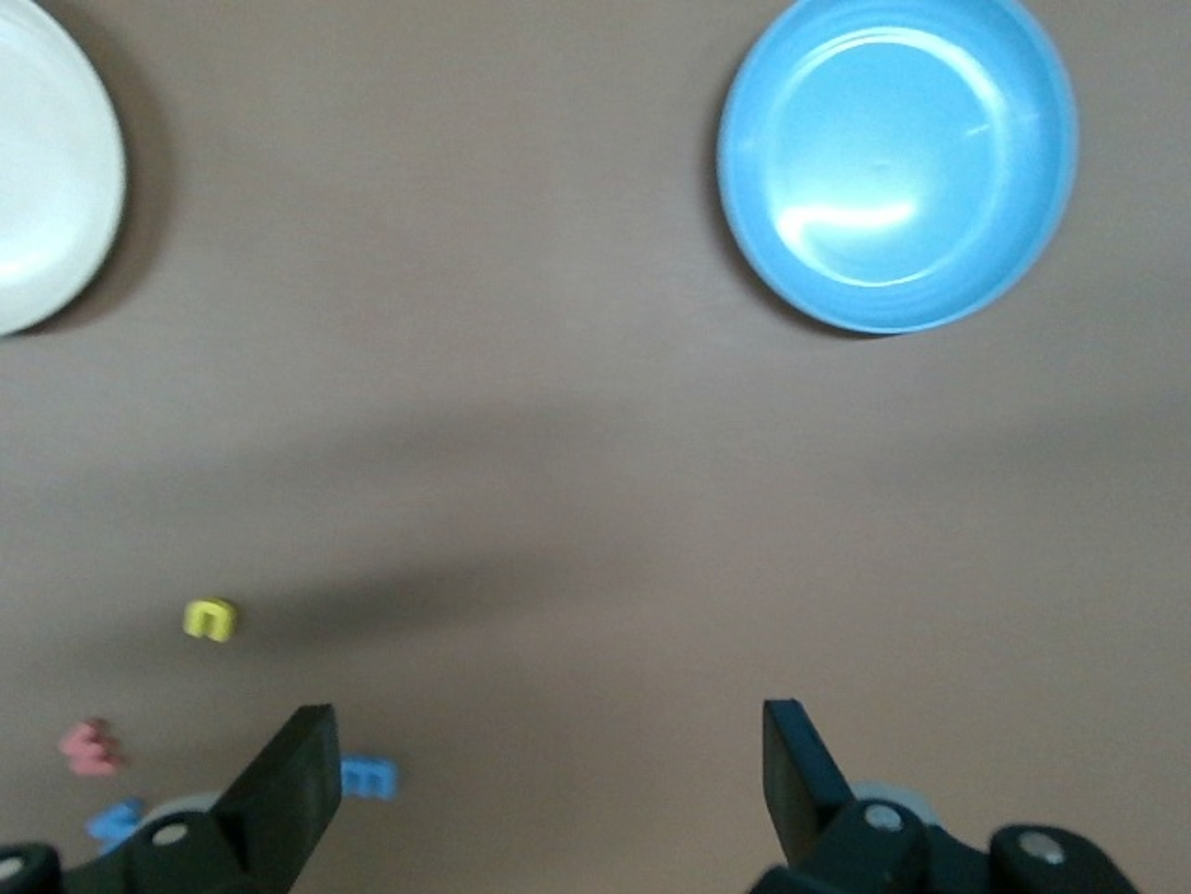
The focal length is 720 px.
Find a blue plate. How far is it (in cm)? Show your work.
Position in the image: (896, 157)
Edge pixels: (717, 167), (1074, 167)
Span in the image = 1074 − 717 = 357 px
Real span ≈ 20.2 cm
Depth = focal length × real span / span in the image = 720 × 20.2 / 357 = 40.7 cm
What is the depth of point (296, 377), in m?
0.434
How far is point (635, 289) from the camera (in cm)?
43.0
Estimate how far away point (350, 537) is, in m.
0.448
